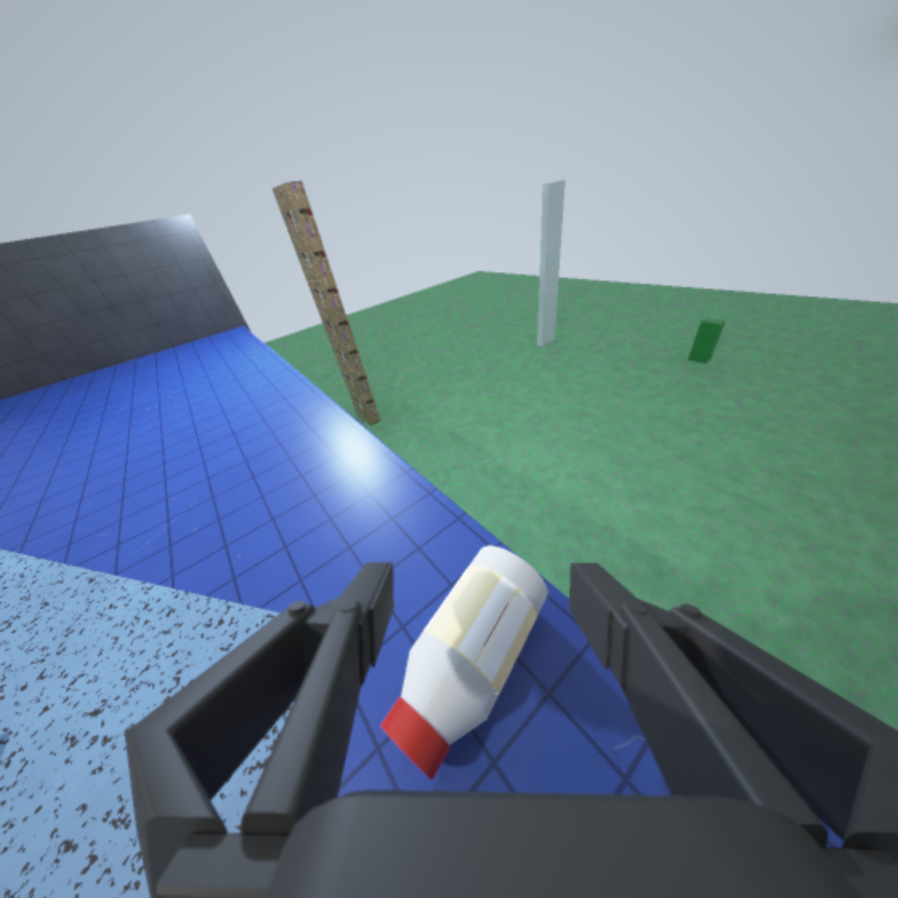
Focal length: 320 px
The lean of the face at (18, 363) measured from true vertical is 0°.
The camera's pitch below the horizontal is 38°.
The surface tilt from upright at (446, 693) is 55°.
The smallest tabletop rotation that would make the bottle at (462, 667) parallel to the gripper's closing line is 55°.
